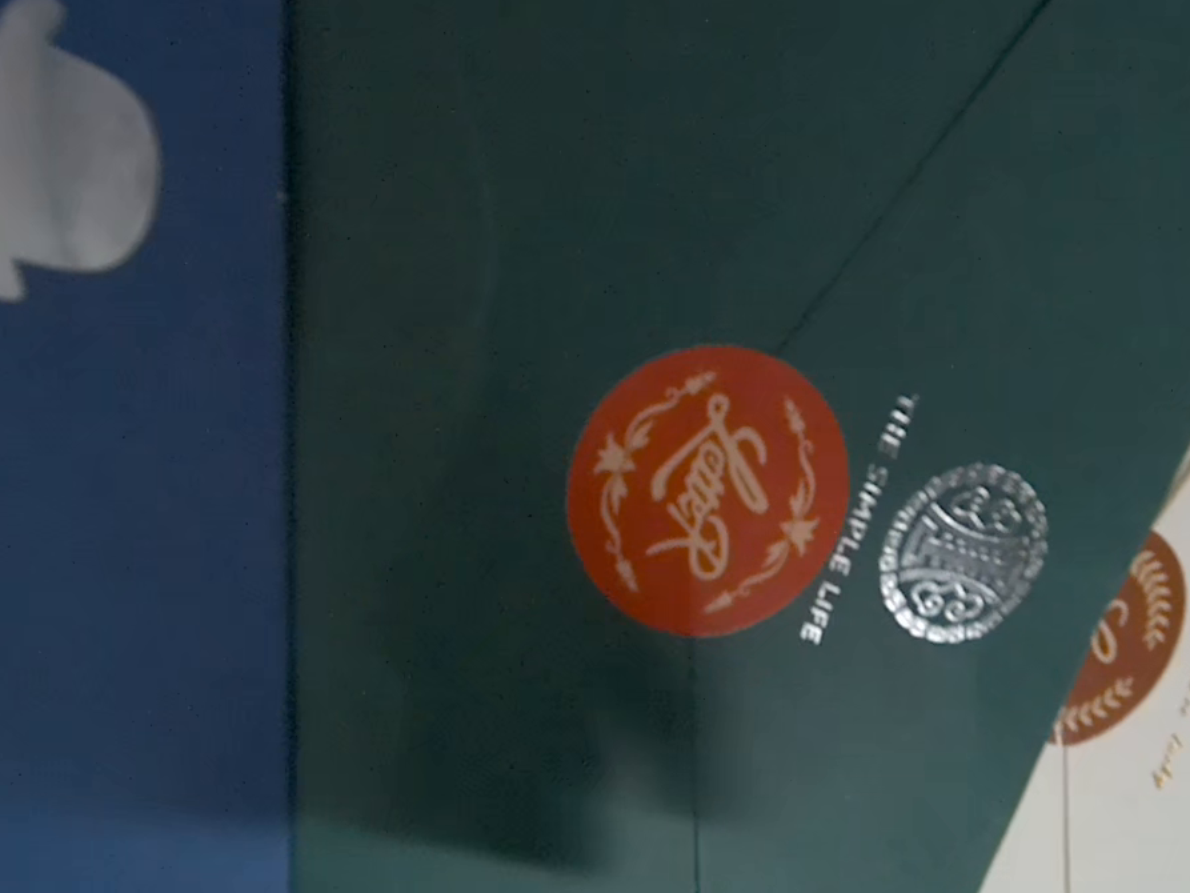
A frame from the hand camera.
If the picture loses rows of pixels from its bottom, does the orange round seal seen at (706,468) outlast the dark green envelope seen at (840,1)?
no

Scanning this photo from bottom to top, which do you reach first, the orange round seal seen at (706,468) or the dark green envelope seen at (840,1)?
the orange round seal

